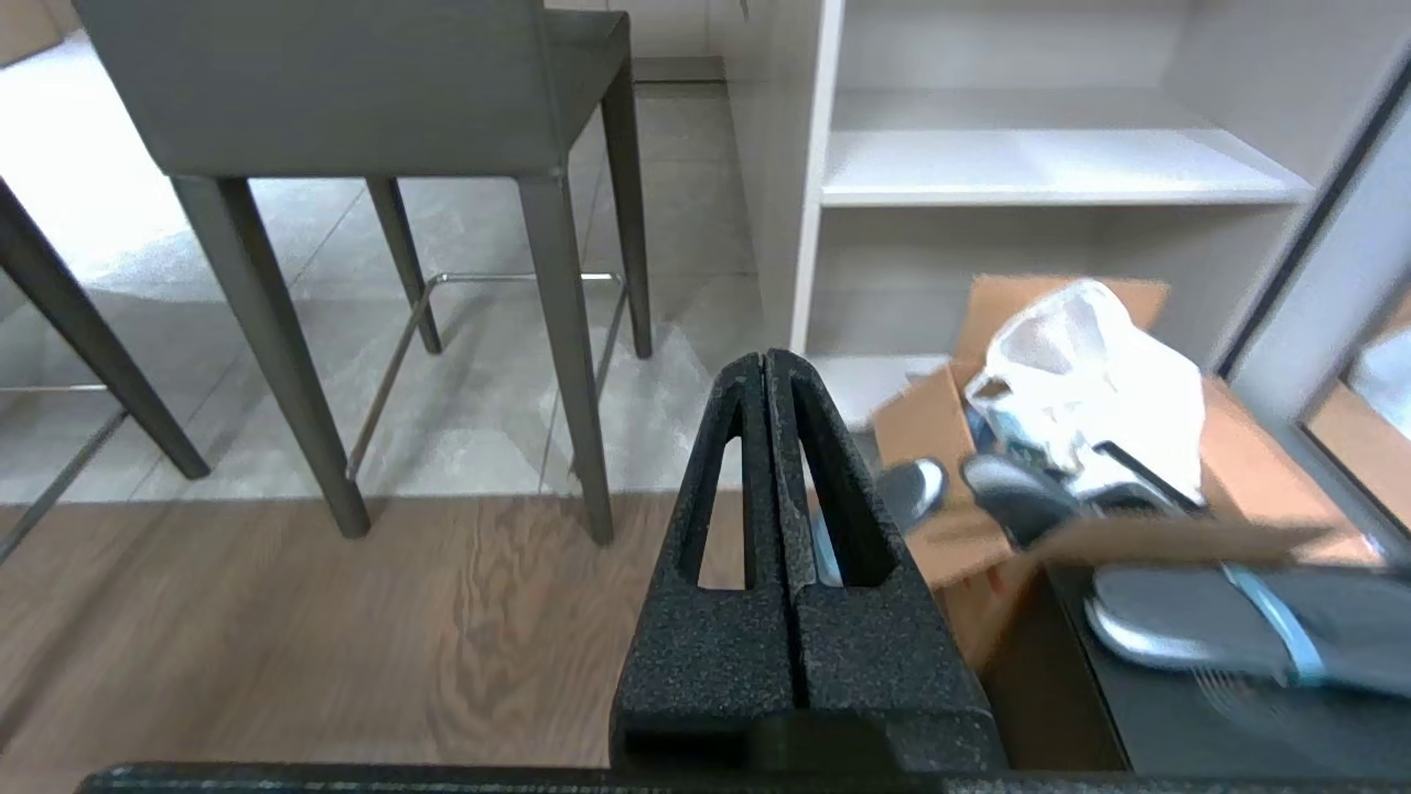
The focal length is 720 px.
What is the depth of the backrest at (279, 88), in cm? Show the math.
Real size ≈ 36.0 cm
Edge pixels: (117, 88), (552, 88)
Apparent size = 552 - 117 = 435 px
Depth = focal length · real size / apparent size = 720 · 36.0 / 435 = 59.6 cm
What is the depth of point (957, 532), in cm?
74.2
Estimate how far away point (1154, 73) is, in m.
0.994
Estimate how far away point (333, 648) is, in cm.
85.4
